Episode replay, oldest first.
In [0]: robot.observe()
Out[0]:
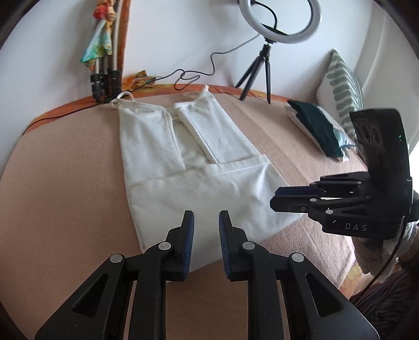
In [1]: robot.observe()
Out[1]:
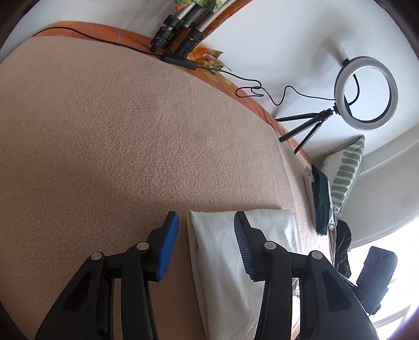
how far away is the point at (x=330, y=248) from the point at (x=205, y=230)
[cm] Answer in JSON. {"estimate_cm": 78.8}
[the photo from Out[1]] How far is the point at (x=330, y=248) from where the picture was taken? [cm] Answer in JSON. {"estimate_cm": 53.2}
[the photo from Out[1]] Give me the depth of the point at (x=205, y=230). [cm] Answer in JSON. {"estimate_cm": 12.9}
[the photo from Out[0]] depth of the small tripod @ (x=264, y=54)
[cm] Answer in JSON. {"estimate_cm": 35.4}
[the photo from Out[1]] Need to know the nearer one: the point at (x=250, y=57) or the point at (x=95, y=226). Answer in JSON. {"estimate": "point at (x=95, y=226)"}
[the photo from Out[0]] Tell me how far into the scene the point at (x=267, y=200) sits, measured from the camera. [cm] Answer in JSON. {"estimate_cm": 19.7}
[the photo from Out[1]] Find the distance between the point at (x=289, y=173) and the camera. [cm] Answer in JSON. {"estimate_cm": 36.5}
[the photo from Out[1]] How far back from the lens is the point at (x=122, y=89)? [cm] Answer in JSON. {"estimate_cm": 14.3}
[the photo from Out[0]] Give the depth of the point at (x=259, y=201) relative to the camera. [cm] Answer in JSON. {"estimate_cm": 19.4}
